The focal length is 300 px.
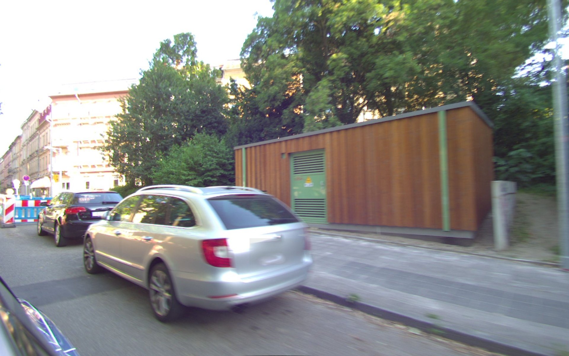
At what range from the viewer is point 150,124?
660 inches

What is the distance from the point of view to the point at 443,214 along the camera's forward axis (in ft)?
21.8

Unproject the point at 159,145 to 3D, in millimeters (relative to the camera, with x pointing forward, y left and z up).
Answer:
(18194, 7424, 1886)

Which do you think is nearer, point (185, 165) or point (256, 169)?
point (256, 169)

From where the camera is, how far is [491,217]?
7263 mm

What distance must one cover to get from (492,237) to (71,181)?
162 ft

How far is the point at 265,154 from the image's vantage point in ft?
34.7

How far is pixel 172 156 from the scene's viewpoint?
52.2ft

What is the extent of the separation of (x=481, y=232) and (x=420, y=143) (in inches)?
92.7

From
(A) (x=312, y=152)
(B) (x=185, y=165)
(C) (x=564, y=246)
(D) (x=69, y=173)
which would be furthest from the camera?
(D) (x=69, y=173)

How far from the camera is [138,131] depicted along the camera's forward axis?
17.1 m

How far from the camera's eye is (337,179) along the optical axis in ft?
27.9

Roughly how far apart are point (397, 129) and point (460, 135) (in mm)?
1388

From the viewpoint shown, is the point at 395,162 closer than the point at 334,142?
Yes

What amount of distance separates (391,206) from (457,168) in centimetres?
169

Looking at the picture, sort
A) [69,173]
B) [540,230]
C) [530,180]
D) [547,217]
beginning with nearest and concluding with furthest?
[540,230]
[547,217]
[530,180]
[69,173]

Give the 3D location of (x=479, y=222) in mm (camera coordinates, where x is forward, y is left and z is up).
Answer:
(6281, -4233, -947)

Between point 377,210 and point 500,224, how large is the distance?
2756 mm

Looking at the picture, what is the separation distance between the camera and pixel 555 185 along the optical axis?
9502mm

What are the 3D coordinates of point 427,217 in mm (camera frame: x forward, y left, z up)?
(6876, -3432, -922)

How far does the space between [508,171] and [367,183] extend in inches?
224

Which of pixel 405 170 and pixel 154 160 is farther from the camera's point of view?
pixel 154 160

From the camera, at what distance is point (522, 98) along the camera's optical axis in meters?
10.2
